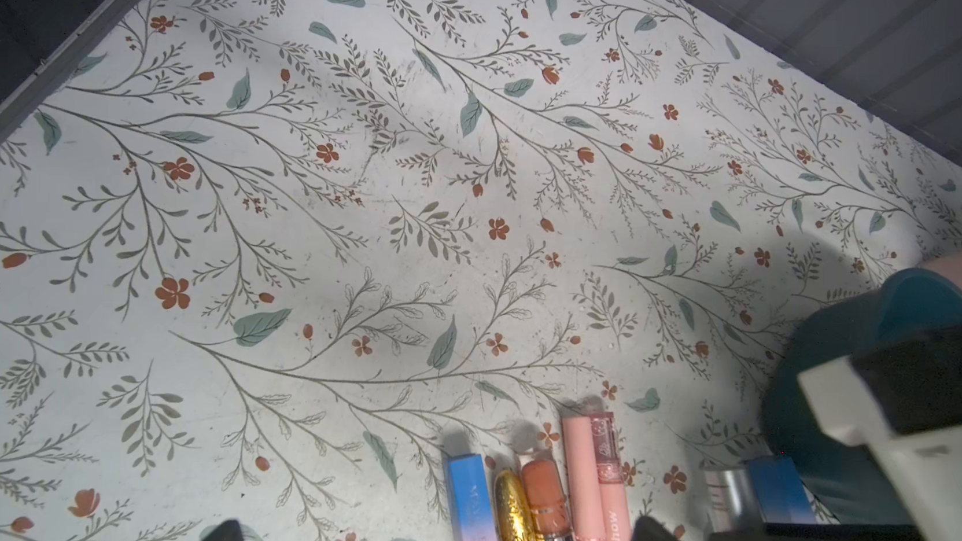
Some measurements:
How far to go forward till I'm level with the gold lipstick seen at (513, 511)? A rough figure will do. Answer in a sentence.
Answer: The along-axis distance from the fingertips to the gold lipstick works out to 84 mm.
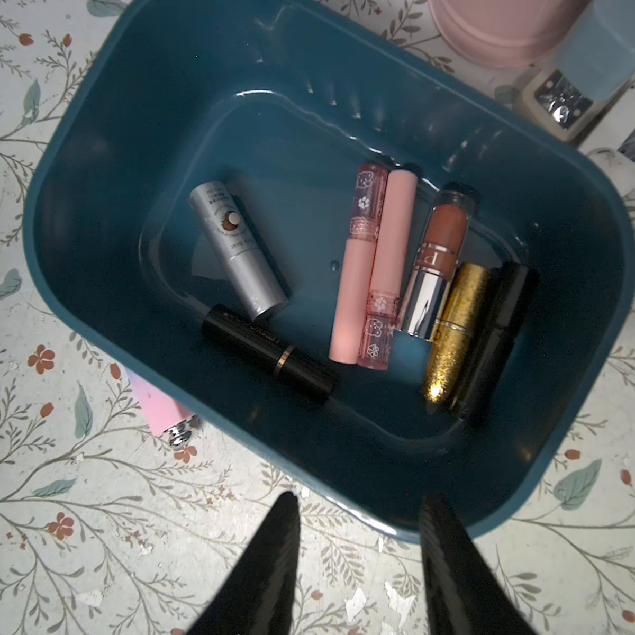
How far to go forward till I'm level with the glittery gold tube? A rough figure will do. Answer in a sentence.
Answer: The along-axis distance from the fingertips to the glittery gold tube works out to 106 mm.
